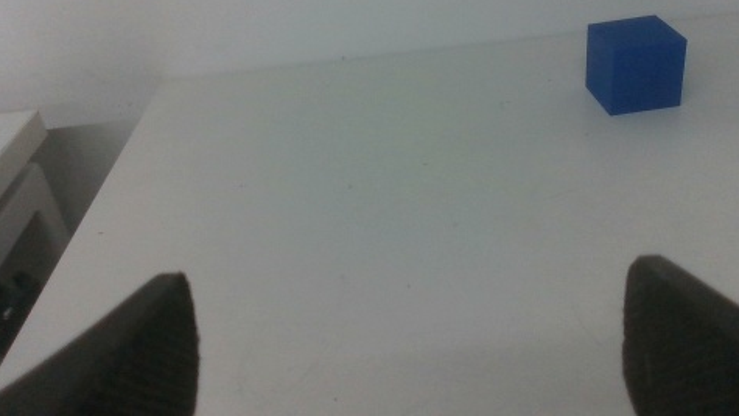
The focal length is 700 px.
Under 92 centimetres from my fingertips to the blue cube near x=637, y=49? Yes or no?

Yes.

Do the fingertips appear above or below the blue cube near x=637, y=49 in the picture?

Below.

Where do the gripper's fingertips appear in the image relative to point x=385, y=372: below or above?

Above.

